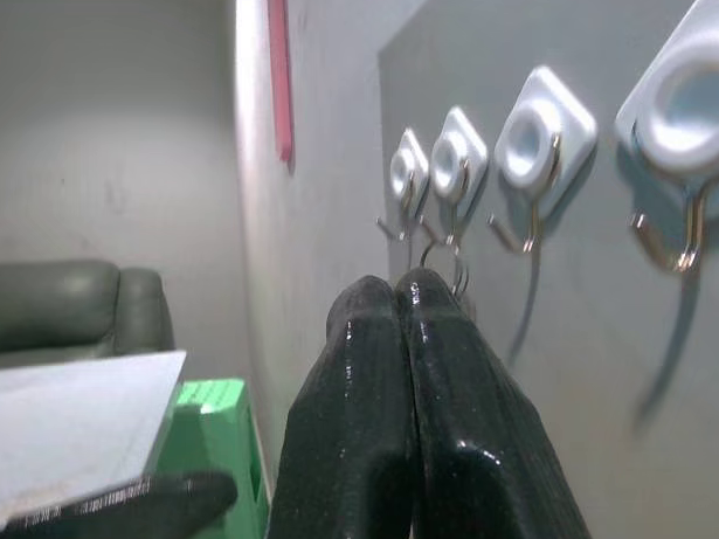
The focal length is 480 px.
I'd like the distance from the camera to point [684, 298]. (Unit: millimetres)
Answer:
127
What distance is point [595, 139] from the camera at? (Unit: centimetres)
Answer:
15.4
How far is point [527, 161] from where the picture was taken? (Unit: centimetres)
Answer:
17.9
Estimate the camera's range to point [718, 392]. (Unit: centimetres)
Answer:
12.1
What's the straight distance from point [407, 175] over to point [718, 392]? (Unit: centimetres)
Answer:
19.4
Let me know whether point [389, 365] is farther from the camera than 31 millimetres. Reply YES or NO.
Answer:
YES
